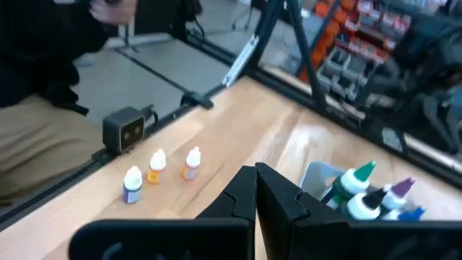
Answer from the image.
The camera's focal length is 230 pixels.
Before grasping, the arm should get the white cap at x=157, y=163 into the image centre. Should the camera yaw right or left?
left

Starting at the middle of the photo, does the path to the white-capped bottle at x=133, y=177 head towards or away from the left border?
towards

